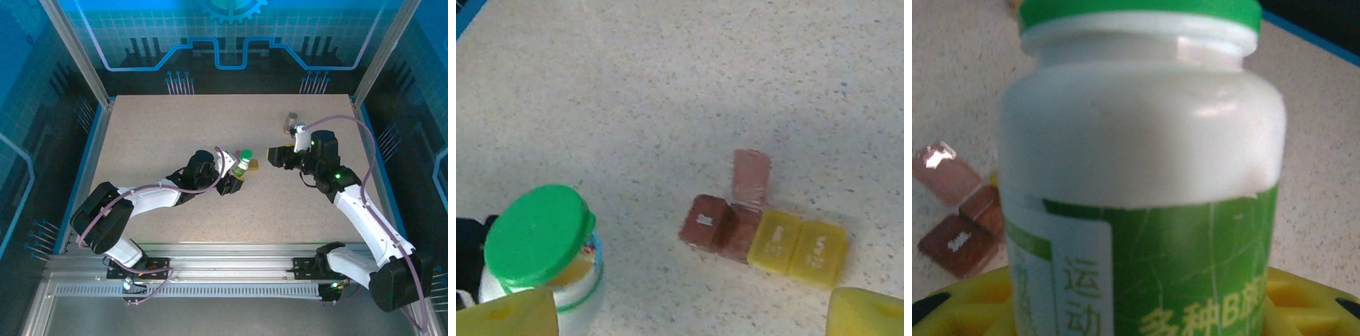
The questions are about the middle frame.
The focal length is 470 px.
Operator: How much approach distance remains between the fingertips and the green cap located at 539,232? Roughly is fine. Reply in plain English.
Robot: The green cap located at 539,232 lies ahead of the gripper tips, along the gripper axis, by 6 centimetres.
Operator: Still short of the red box located at 707,221 after the jaws advance 10 centimetres straight ahead?
Robot: yes
Operator: How far from the tips of my gripper is the raised red lid located at 751,175? Roughly is fine. Reply in plain English.
Robot: Straight-line range from the fingertips to the raised red lid located at 751,175: 25 centimetres.
Operator: Can you confirm the jaws are lined up with the green cap located at 539,232 to within 3 centimetres?
Robot: no
